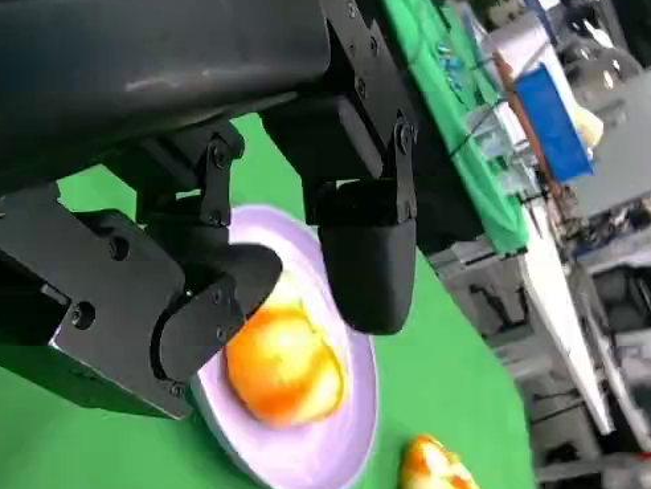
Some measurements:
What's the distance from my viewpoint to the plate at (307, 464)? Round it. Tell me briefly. The plate at (307, 464) sits 34cm from the camera.
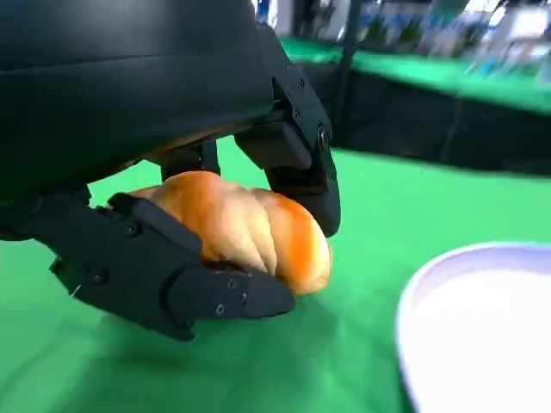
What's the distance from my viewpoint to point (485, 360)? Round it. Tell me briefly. Point (485, 360) sits 16cm from the camera.
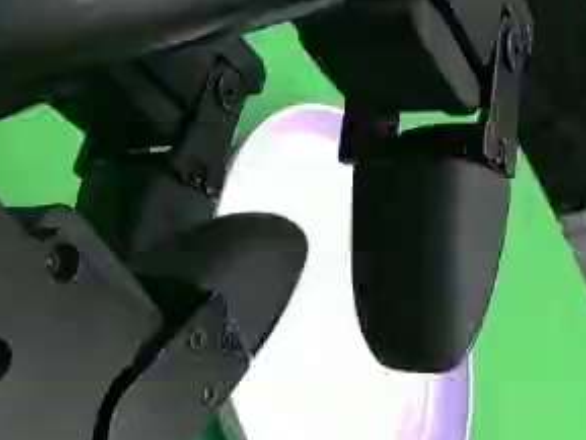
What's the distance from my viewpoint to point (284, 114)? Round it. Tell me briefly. Point (284, 114) sits 34cm from the camera.
